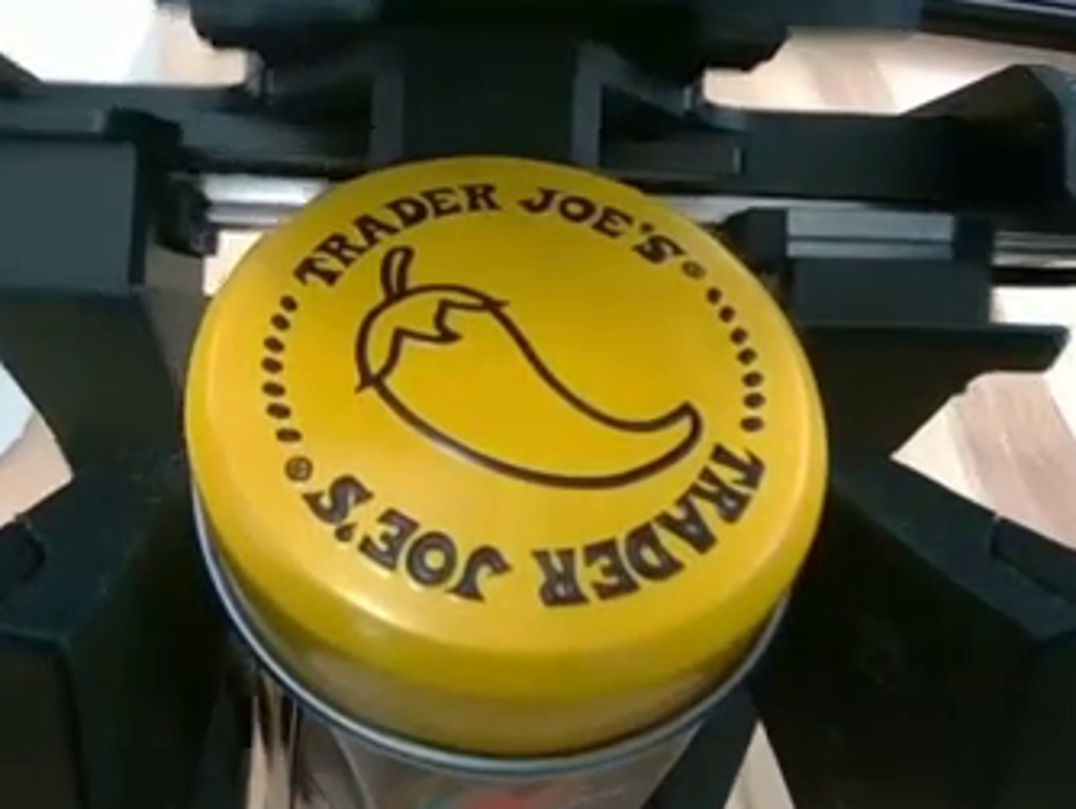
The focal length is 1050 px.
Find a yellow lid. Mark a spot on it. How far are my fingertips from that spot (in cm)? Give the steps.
Where the fingertips would meet: at (483, 438), depth ≈ 11.0 cm
Yellow lid: at (504, 420), depth ≈ 7.5 cm
Ahead = object depth - fingertip depth = 7.5 - 11.0 = -3.5 cm
Right of the fingertips ≈ -0.2 cm
Down from the fingertips ≈ -0.7 cm
Total distance = √(ahead² + right² + down²) = √((-3.5)² + (-0.2)² + (-0.7)²) = 3.6 cm
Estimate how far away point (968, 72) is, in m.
0.50
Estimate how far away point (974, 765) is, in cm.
6.4
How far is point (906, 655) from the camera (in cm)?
7.0
